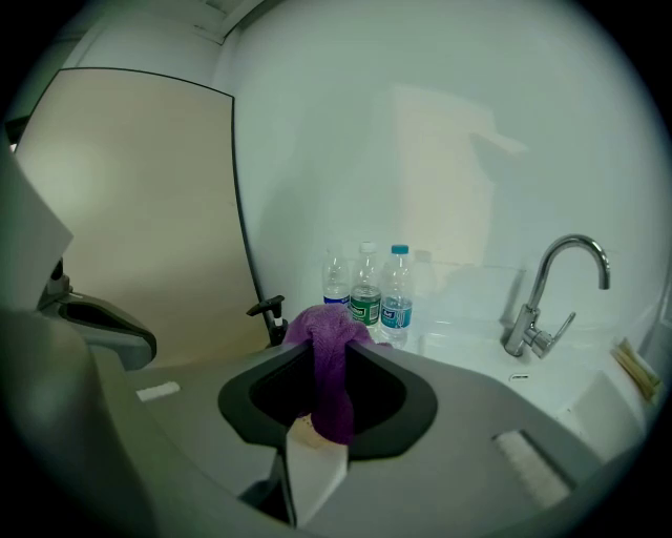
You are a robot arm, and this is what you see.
**Question:** Relative to the camera, is the pump located at (277,311) farther off than the cloth located at (330,361)?
**Answer:** yes

**Question:** Which sits closer to the camera, the spot at (394,188) or the spot at (266,188), in this frame?
**Answer:** the spot at (394,188)

**Question:** Compute the norm of the vector from the cloth located at (330,361) to the spot at (357,232).
**Answer:** 33.6 cm

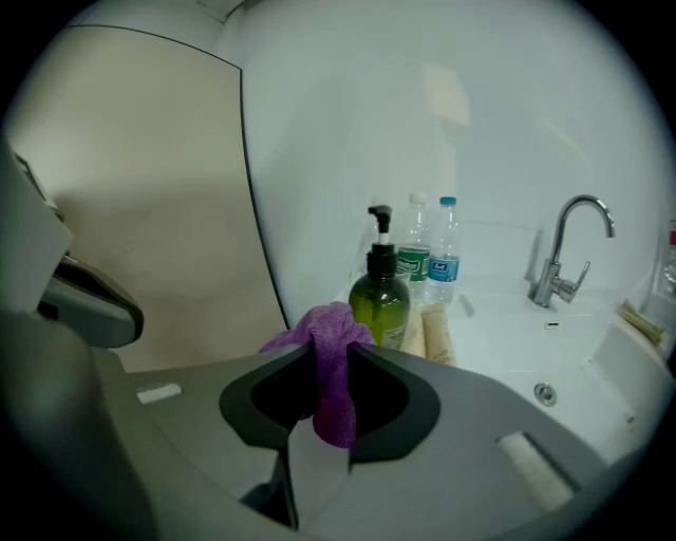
**Question:** Relative to the camera, is the soap dispenser located at (380,301) farther off than the purple cloth located at (334,364)?
**Answer:** yes

**Question:** Which sits closer to the camera, the spot at (361,173) or the spot at (341,241), in this frame?
**Answer:** the spot at (361,173)

**Question:** Compute the norm of the vector from the spot at (341,241) to the beige tube located at (438,334).
**Answer:** 32.9 cm

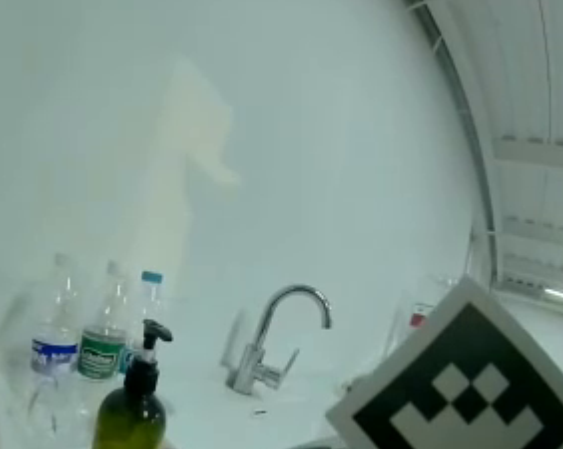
**Question:** Relative to the camera, is the dispenser located at (130,426) farther off than the spot at (38,66)?
**Answer:** no

**Question:** Which sits closer to the camera, the spot at (316,192) or the spot at (126,428), in this frame?
**Answer:** the spot at (126,428)

**Question:** Compute the norm of the vector from the spot at (126,428) to the dispenser located at (130,426).
**Answer:** 0.4 cm

